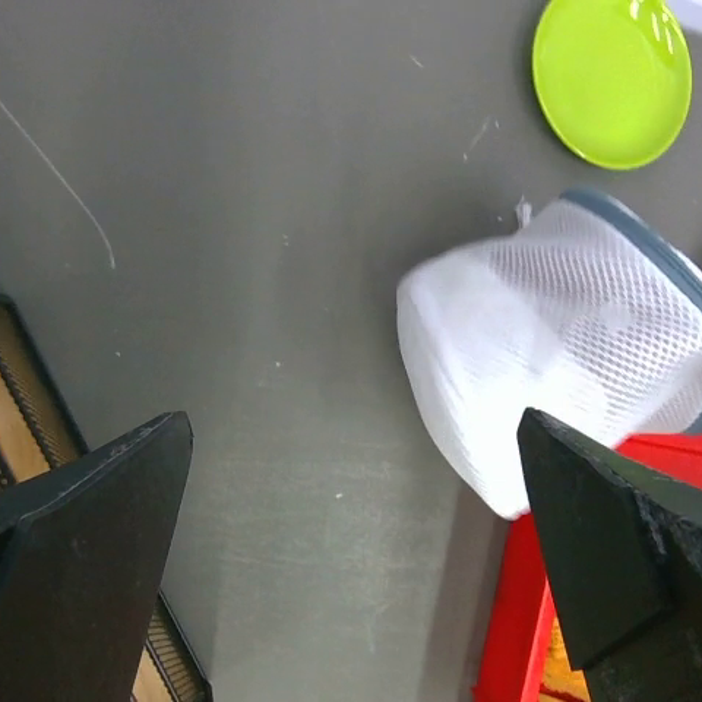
**Question:** How far do the fingertips need to slide left or right to match up with the laundry bag at (576,318) in centimeters? Reply in plain English.
**Answer:** The lateral shift required before the jaws line up with the laundry bag at (576,318) is 11.1 centimeters right.

**Question:** camera to the laundry bag at (576,318) distance pls
In centimeters, please. Reply in plain English.
**Answer:** The laundry bag at (576,318) has a depth from the camera of 28.2 centimeters.

